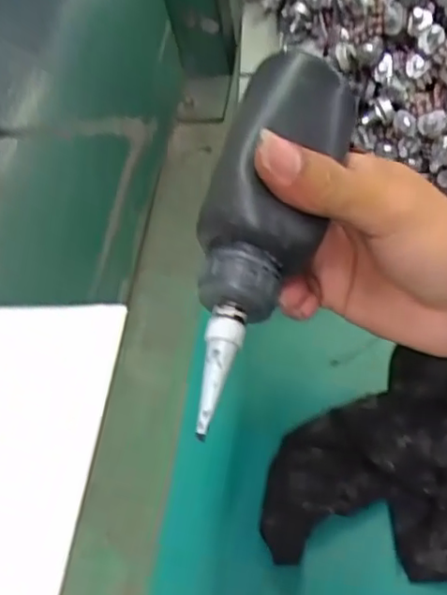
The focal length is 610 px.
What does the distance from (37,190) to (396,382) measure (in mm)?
383

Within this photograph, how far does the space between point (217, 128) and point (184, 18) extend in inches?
3.37

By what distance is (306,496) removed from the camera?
295 millimetres

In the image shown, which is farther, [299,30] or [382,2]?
[299,30]

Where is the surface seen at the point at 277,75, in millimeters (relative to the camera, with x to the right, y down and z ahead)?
(22, -82, 245)

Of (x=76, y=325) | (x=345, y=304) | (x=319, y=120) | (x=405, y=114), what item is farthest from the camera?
(x=76, y=325)

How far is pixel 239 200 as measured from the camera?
224 mm

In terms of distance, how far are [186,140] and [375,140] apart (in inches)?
6.30

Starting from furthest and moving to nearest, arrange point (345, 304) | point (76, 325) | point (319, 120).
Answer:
point (76, 325) → point (345, 304) → point (319, 120)

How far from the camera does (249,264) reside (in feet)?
0.734

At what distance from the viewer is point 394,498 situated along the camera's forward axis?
0.293 meters

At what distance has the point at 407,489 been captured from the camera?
0.290 m

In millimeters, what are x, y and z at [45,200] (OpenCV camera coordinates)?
(-156, -82, 584)

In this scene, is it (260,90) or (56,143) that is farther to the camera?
(56,143)

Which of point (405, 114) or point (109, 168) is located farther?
point (109, 168)

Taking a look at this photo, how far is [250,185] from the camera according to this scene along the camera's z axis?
227 mm

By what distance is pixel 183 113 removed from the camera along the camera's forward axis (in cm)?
52.2

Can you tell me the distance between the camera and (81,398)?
1.328ft

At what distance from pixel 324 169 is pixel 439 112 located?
16.3 cm

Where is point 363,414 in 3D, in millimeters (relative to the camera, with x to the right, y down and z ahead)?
(74, 62, 310)

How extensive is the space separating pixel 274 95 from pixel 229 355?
102 millimetres

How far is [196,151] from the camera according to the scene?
1.624 ft

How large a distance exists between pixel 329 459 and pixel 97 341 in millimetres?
184
